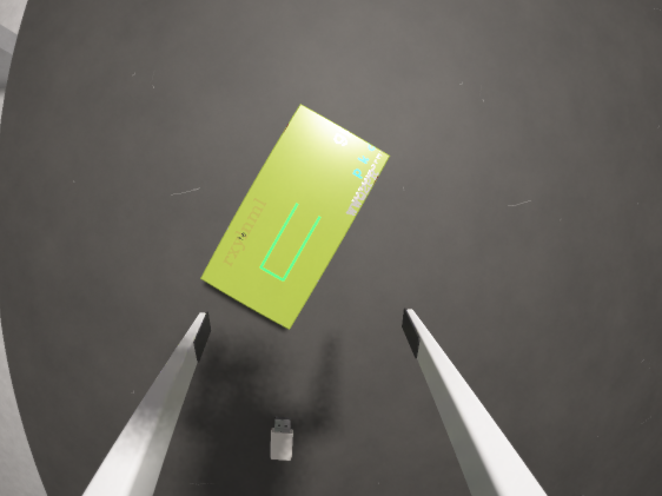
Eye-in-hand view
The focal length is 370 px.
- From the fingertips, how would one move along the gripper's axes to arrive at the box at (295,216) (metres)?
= 0.01 to the left, 0.01 up, 0.10 forward
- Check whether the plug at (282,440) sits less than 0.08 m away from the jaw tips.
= No
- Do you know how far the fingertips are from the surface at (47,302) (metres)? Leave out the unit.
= 0.25
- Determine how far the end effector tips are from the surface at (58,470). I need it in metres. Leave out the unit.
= 0.36
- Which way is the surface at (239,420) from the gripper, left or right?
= left
